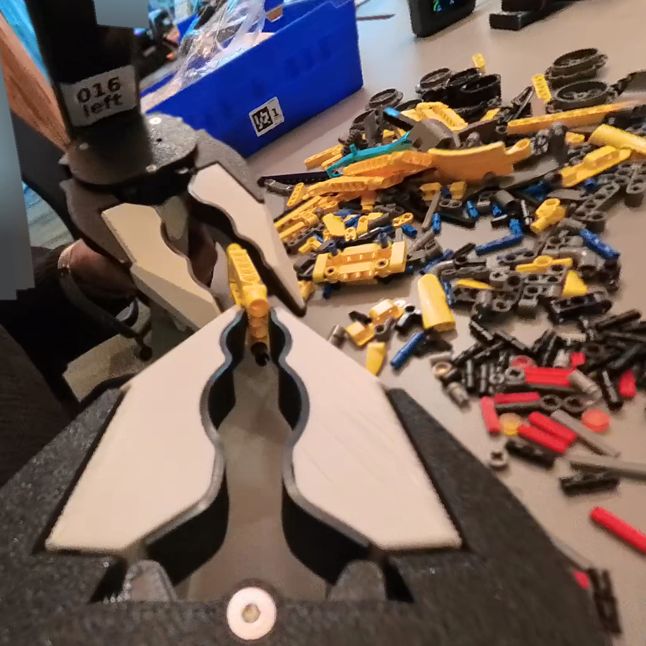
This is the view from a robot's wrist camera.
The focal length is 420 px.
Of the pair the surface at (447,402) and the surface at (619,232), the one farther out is the surface at (619,232).
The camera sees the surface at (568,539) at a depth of 14.3 cm.
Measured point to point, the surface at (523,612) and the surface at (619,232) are 23.4 cm apart.
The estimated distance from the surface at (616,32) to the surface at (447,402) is 41.4 cm.
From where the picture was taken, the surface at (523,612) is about 5.8 cm away.
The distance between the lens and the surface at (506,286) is 21.9 cm.
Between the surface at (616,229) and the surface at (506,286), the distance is 7.2 cm.
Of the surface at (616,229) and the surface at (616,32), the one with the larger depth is the surface at (616,32).
